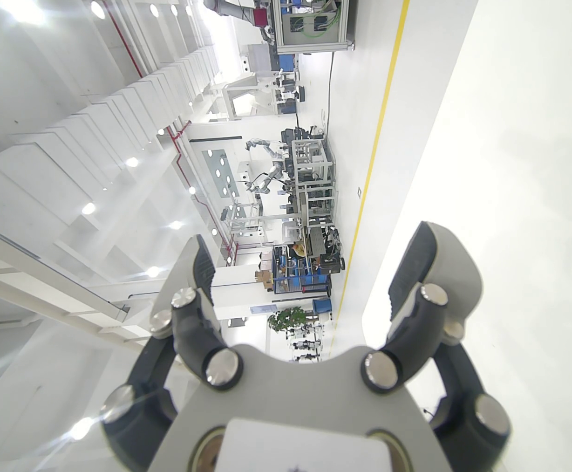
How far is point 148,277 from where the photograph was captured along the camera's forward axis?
18.231 ft

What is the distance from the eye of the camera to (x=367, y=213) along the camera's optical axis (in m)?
2.617

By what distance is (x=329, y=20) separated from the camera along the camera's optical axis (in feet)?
6.973

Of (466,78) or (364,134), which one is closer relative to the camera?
(466,78)

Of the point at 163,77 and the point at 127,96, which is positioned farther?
the point at 163,77

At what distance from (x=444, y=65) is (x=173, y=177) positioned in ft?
19.833

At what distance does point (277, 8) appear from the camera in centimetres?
202.0

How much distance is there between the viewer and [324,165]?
12.237 ft

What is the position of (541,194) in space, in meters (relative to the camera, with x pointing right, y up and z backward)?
(0.233, 0.039, -0.167)

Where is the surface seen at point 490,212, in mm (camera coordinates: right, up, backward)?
(237, 28, -218)

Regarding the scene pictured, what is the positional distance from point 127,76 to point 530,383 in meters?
6.831

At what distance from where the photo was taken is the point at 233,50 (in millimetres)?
5713

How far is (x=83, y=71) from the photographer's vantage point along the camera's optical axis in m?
3.779

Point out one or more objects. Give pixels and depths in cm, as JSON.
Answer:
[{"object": "potted plant", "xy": [287, 317], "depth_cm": 615.7}]

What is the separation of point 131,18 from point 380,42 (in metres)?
5.306

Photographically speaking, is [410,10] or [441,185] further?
[410,10]

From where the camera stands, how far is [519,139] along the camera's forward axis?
17.7 cm

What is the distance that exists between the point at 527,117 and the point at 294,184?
3889 mm
